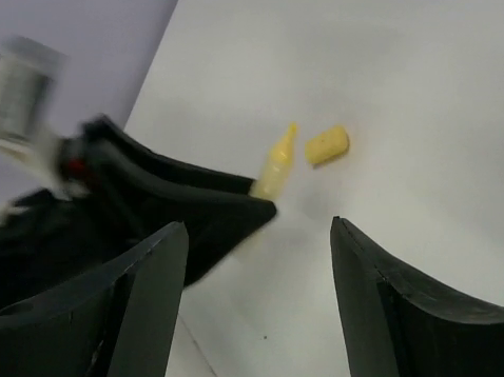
Question: How wide must the gripper open to fit around the yellow marker seen at <330, 144>? (Unit: cm)
Answer: 2.4

Question: Estimate the camera's range to the yellow marker seen at <330, 144>. (Unit: cm)
Answer: 35.6

Question: Now find how far the small yellow plastic cap seen at <282, 153> is from the yellow marker seen at <330, 144>. (Unit: cm)
Answer: 8.3

Question: Where along the depth axis is the small yellow plastic cap seen at <282, 153>, counting from the camera? (Unit: cm)
Answer: 28.6

